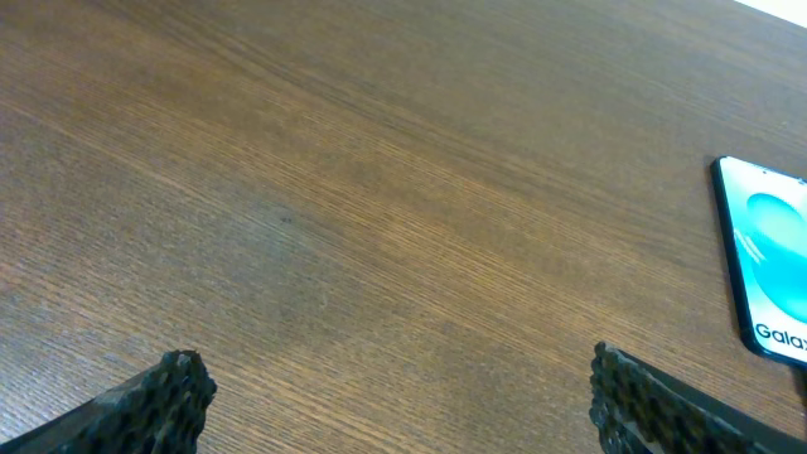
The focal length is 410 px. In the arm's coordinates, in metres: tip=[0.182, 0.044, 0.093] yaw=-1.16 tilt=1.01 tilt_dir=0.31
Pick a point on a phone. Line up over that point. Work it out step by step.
Phone: pixel (760, 196)
Where the gripper would land: (362, 421)
Error right in the image ~ 0.278 m
Error up in the image ~ 0.155 m
Image right, in the arm's axes = (cos(yaw), sin(yaw)) = (cos(-1.16), sin(-1.16)) = (0.399, -0.917)
Image up, in the arm's axes = (-sin(yaw), cos(yaw)) = (0.917, 0.399)
Move = error right * image right + error up * image up = 0.278 * (0.399, -0.917) + 0.155 * (0.917, 0.399) = (0.253, -0.193) m
New position = tip + move = (0.182, 0.044) + (0.253, -0.193) = (0.435, -0.149) m
Length of the move = sqrt(0.253**2 + (-0.193)**2) = 0.318 m
Lined up to begin with (within 0.02 m)? 0.318 >= 0.02, so no
